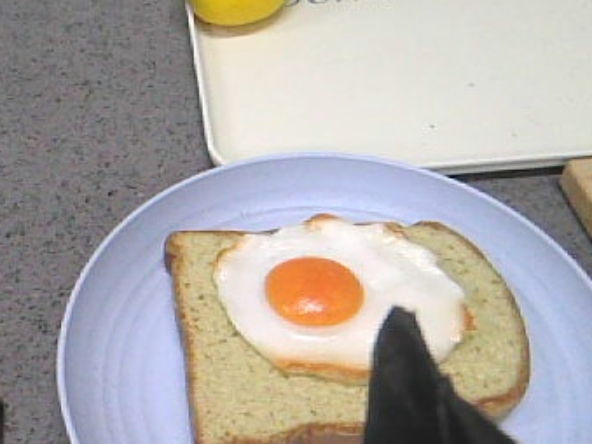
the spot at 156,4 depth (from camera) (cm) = 56.9
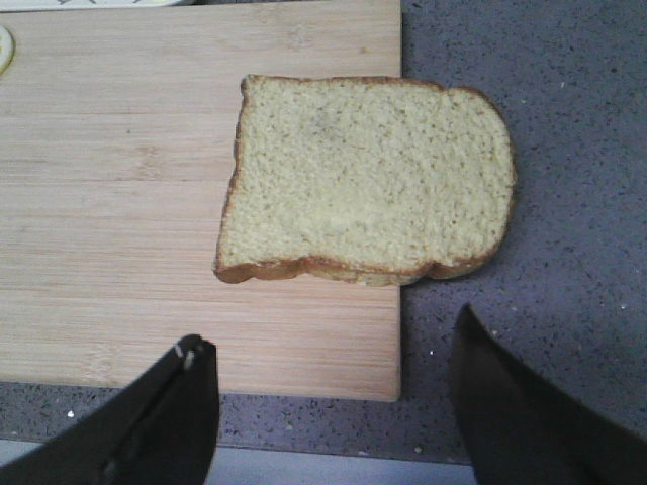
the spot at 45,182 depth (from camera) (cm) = 28.5
